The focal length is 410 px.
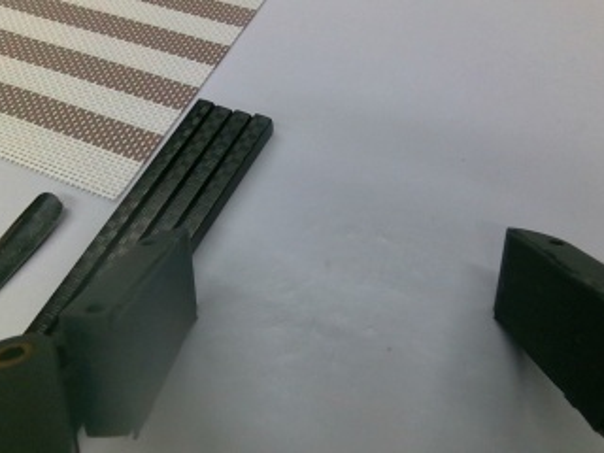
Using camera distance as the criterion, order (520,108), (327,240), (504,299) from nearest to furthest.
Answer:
(504,299)
(327,240)
(520,108)

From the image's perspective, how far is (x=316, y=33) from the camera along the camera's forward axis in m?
0.153

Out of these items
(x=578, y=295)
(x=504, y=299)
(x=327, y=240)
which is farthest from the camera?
(x=327, y=240)

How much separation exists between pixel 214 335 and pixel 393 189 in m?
0.064

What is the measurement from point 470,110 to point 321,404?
103mm

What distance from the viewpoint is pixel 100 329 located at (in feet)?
0.198

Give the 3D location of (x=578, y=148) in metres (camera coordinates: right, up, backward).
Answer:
(0.087, 0.025, -0.126)

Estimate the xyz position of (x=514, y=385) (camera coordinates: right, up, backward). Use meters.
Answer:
(0.049, -0.037, -0.094)

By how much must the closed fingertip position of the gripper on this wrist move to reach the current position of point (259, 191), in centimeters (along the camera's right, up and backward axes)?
(-2.3, 1.8, -0.8)

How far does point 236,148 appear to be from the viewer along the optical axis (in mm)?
121

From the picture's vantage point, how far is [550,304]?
0.243 ft

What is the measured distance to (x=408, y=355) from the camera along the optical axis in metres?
0.097

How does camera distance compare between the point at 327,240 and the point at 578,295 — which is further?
the point at 327,240

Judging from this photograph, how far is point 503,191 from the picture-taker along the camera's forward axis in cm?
11.9

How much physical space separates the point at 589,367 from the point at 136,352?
74 mm

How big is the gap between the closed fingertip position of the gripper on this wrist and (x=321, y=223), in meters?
0.011

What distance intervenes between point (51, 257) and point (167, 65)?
0.252ft

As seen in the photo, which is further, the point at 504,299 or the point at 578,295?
the point at 504,299

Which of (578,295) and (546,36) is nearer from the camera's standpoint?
(578,295)

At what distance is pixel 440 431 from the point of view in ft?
0.293

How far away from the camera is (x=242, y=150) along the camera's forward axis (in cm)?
12.0

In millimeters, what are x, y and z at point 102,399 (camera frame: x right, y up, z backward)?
(-30, -26, -62)

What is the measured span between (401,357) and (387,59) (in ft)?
0.340

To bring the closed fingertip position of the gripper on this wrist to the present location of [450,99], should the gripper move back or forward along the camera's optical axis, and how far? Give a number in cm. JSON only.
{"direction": "forward", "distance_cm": 2.4}

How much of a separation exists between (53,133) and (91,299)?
91 millimetres

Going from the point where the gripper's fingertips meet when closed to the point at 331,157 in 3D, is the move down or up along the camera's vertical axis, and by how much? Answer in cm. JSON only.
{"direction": "up", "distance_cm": 2.9}

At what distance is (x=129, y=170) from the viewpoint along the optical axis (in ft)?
0.406
